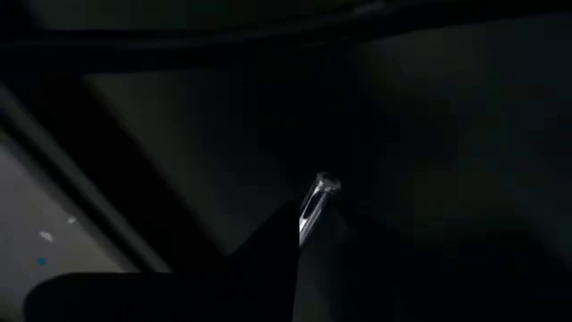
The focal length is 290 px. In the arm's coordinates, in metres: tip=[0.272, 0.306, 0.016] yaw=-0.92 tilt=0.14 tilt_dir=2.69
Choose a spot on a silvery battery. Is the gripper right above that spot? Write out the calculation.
Silvery battery: pixel (315, 205)
Going straight down, the gripper lands at: (315, 205)
Gap right in the picture ~ 0.000 m
Gap up in the picture ~ 0.000 m
Picture right, in the arm's axes = (cos(yaw), sin(yaw)) = (cos(-0.92), sin(-0.92)) = (0.606, -0.796)
Picture up, in the arm's axes = (-sin(yaw), cos(yaw)) = (0.796, 0.606)
Move = gap right * picture right + gap up * picture up = 0.000 * (0.606, -0.796) + 0.000 * (0.796, 0.606) = (0.000, 0.000) m
New position = tip + move = (0.272, 0.306) + (0.000, 0.000) = (0.272, 0.306) m
Distance to move = sqrt(0.000**2 + 0.000**2) = 0.000 m
Lined up (within 0.02 m)? 0.000 < 0.02, so yes
